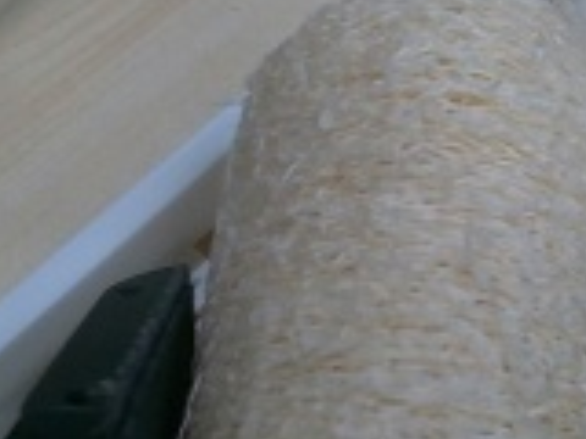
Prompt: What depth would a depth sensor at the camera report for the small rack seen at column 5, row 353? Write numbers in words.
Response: Eleven centimetres.

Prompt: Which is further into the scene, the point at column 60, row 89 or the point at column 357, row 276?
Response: The point at column 60, row 89.

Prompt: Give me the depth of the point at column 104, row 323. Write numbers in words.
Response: Eight centimetres.

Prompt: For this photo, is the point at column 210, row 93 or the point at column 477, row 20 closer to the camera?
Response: The point at column 477, row 20.

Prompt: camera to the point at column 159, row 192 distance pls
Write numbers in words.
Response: Twelve centimetres.

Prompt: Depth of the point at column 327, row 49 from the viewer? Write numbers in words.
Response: Eight centimetres.

